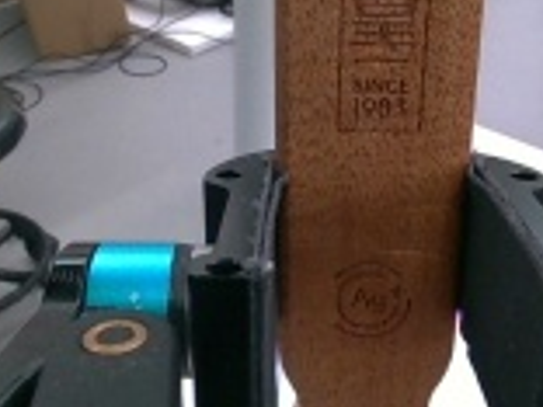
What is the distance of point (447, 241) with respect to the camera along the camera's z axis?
3.86 inches

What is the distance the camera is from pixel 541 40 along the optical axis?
256.3 cm

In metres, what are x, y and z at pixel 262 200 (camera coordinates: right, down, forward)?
(-0.001, 0.000, 0.090)

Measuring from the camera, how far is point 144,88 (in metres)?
2.200

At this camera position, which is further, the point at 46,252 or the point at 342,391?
the point at 46,252

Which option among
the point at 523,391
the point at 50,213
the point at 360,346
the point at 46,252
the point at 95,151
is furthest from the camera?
the point at 95,151

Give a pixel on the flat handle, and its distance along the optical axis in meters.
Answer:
(377, 196), 0.097 meters

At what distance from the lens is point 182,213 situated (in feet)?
5.665

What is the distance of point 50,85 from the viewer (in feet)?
7.260

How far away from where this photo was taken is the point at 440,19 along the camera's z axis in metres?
0.091

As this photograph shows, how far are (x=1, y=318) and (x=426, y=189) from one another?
1.419m

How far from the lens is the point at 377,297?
0.099 meters

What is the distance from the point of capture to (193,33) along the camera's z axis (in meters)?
2.449

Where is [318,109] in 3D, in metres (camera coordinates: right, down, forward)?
(0.006, -0.012, 0.094)

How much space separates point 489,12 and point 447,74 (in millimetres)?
2854

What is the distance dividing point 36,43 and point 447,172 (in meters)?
2.374

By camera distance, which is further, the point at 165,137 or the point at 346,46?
the point at 165,137

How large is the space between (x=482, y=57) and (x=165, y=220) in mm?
1292
